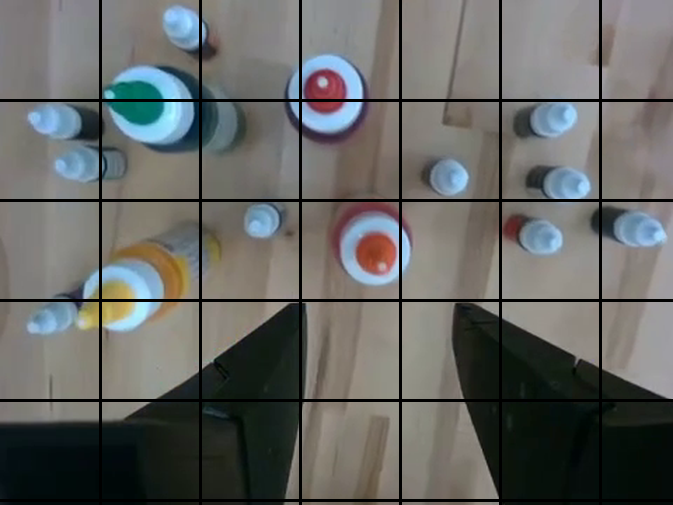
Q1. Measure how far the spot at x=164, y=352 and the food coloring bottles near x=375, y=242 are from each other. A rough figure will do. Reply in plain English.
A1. The spot at x=164, y=352 and the food coloring bottles near x=375, y=242 sit about 178 mm from each other.

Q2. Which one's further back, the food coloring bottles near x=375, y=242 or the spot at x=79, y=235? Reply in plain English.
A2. As for the food coloring bottles near x=375, y=242 and the spot at x=79, y=235, the farther away is the spot at x=79, y=235.

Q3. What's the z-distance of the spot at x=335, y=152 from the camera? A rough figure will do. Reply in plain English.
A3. Relative to the camera, the spot at x=335, y=152 sits at a depth of 260 mm.

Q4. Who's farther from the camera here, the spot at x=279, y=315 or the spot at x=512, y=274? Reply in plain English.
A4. In this photo, of the spot at x=279, y=315 and the spot at x=512, y=274, the more distant one is the spot at x=512, y=274.

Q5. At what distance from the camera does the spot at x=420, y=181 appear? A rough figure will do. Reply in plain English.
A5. The scene depth at the spot at x=420, y=181 is 263 mm.

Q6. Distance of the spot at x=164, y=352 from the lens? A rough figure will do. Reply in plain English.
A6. The photo places the spot at x=164, y=352 at a depth of 282 mm.

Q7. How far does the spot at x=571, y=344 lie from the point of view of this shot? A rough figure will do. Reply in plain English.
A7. Measured from the camera, the spot at x=571, y=344 is 279 mm away.

